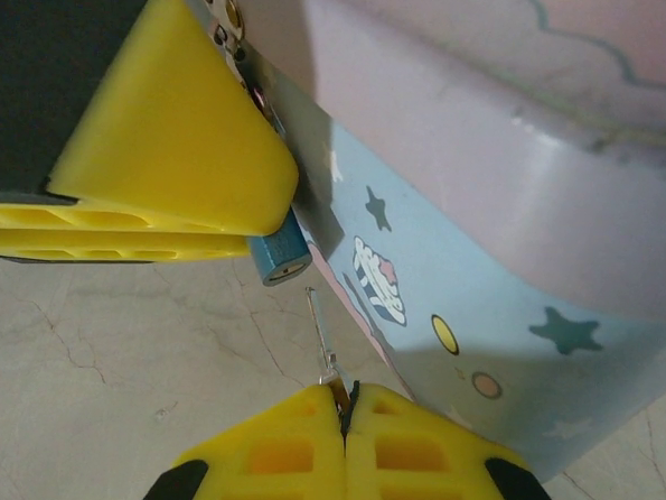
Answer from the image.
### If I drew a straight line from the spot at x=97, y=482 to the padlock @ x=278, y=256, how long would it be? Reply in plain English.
approx 15.4 cm

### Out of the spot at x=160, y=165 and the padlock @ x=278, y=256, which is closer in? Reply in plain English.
The spot at x=160, y=165 is nearer the lens.

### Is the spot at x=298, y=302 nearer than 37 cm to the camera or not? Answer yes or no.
yes

